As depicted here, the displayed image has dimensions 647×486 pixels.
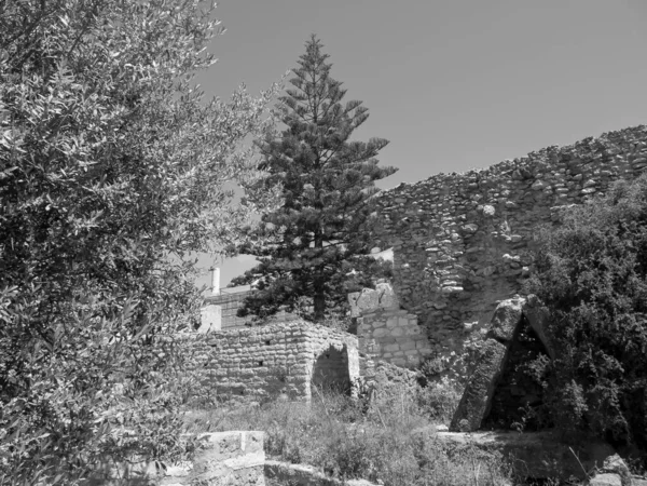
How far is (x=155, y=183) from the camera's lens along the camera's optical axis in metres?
3.30

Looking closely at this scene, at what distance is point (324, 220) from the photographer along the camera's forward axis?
1747 centimetres

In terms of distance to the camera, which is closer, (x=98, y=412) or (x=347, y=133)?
(x=98, y=412)

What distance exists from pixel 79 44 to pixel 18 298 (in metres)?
1.71

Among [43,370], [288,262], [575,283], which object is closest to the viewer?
[43,370]

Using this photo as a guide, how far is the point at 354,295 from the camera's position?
15.2m

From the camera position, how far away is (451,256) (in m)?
10.2

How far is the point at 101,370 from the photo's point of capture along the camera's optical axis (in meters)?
2.58

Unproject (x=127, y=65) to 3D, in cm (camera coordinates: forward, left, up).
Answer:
(320, 125, 113)

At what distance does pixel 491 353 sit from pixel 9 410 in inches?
203

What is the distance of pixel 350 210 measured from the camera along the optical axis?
17.7 meters

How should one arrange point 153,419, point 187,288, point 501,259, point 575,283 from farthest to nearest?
point 501,259 → point 575,283 → point 187,288 → point 153,419

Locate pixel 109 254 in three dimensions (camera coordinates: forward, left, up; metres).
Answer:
(2.94, 1.26, -0.07)

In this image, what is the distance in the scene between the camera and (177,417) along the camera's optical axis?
313cm

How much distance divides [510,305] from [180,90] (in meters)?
4.63

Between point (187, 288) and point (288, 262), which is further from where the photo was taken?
point (288, 262)

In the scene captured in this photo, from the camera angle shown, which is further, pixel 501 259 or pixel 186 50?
pixel 501 259

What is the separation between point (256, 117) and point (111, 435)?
3.30 metres

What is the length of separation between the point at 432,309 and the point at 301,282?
317 inches

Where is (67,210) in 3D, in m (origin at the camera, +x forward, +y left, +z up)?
(2.78, 1.42, 0.18)

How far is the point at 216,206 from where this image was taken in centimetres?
429

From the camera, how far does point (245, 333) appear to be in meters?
11.0

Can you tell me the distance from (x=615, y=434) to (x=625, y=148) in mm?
6177
